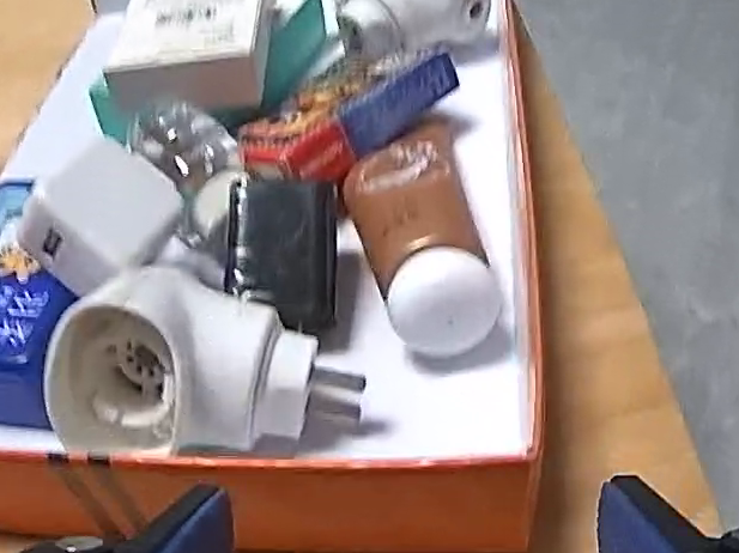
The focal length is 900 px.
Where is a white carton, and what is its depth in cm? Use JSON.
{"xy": [189, 38], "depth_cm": 32.4}
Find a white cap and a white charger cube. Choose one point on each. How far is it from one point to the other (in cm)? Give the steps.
White cap: at (442, 303), depth ~ 26.4 cm
White charger cube: at (100, 212), depth ~ 25.7 cm
Difference in the image plane ~ 10.6 cm
Depth difference = 26.4 - 25.7 = 0.7 cm
Total distance = sqrt(difference in the image plane**2 + depth difference**2) = sqrt(10.6**2 + 0.7**2) = 10.6 cm
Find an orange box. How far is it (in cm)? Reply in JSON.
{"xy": [387, 505], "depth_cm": 21.4}
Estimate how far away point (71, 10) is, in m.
0.493
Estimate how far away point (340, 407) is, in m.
0.251
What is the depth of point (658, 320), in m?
0.811
